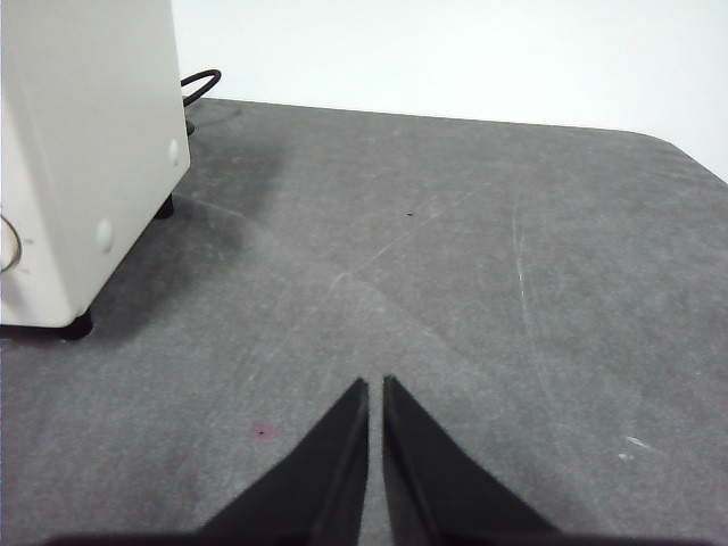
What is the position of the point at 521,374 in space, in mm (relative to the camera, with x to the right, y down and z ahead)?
(86, 60, 297)

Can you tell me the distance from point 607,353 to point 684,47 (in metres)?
0.519

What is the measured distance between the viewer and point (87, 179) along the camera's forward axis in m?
0.254

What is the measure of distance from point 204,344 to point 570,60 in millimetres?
588

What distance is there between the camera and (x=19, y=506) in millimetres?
207

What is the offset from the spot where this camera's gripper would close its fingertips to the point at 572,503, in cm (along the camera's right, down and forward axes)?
(8.9, 7.5, 10.9)

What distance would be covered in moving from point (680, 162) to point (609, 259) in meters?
0.318

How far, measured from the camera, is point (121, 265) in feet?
1.144

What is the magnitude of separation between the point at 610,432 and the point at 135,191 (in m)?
0.302

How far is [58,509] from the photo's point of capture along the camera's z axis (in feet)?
0.682

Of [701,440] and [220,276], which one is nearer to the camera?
[701,440]

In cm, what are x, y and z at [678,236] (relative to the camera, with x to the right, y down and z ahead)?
(27.4, -3.2, 46.3)

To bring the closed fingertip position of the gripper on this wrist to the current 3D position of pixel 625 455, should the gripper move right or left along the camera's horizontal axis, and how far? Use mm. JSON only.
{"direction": "right", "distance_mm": 124}

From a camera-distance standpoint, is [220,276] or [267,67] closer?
[220,276]

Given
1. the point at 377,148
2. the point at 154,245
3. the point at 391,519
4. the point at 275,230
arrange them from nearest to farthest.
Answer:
the point at 391,519
the point at 154,245
the point at 275,230
the point at 377,148

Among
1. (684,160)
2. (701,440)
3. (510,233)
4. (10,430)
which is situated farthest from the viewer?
(684,160)

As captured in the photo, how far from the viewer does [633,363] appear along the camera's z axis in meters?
0.313

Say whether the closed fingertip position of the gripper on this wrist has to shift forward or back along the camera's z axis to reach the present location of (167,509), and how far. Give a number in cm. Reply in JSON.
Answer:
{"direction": "forward", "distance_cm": 9.0}

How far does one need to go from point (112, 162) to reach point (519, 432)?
0.259 m

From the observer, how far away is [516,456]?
0.819 feet

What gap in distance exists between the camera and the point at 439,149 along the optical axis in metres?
0.593

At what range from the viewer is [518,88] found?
67.6cm

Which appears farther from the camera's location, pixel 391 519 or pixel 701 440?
pixel 701 440

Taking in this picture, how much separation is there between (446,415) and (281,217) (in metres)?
0.229

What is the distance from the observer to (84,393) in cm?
25.7

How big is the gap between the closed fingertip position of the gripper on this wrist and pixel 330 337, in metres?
0.188

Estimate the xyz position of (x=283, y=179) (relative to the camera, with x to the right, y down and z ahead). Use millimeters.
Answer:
(-85, -88, 488)
